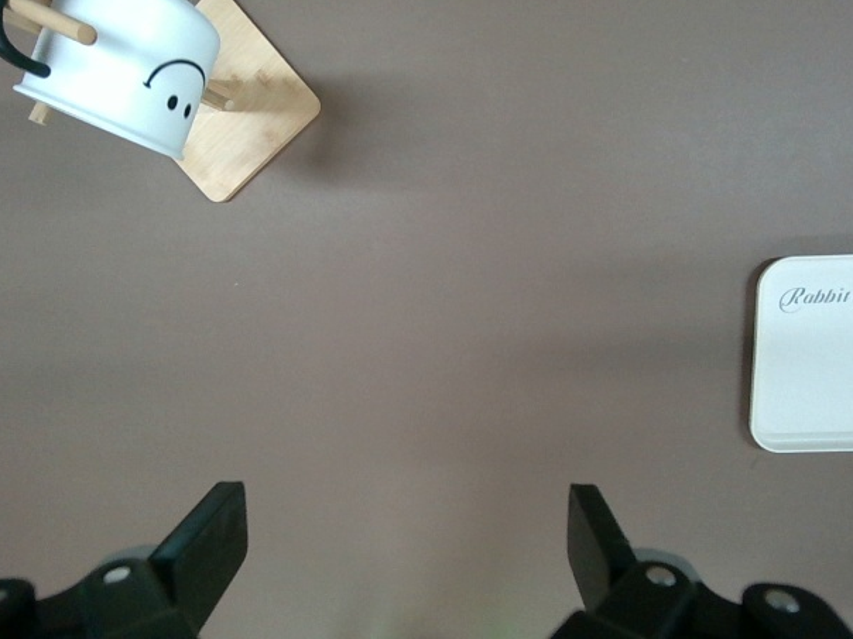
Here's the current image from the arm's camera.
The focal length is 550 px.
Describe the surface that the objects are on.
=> A plain greyish-brown surface
Would a move to the left bring the gripper in line with the cup @ (120, 61)? Write 1 for yes and 0 for no.
=> 1
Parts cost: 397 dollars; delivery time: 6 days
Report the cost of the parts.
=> The parts cost 397 dollars.
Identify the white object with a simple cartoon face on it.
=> It is a mug with a dark handle.
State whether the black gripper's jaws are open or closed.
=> The gripper's jaws are open.
How far in front of the end effector tip, along its axis, is the cup @ (120, 61)? Round it. Say it as you would aloud.
=> Sixteen centimetres
